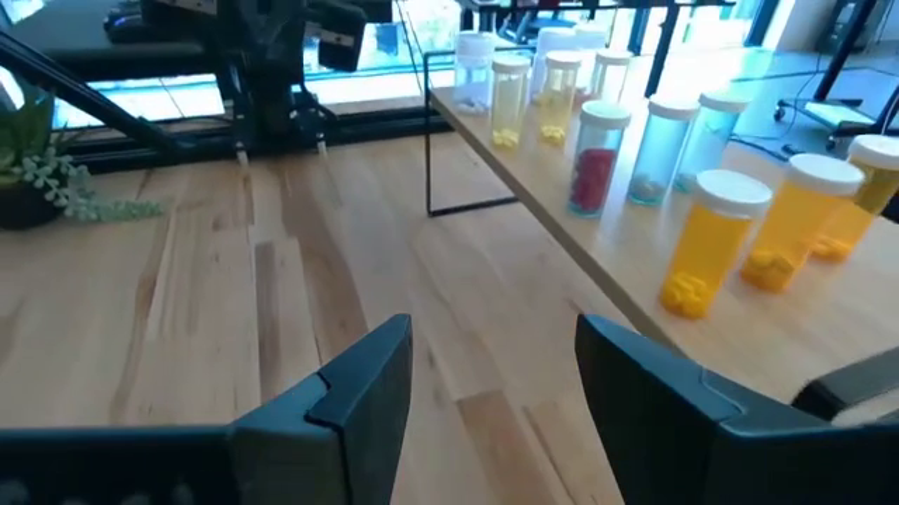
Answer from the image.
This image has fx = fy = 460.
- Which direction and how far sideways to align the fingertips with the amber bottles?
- right 8.9 centimetres
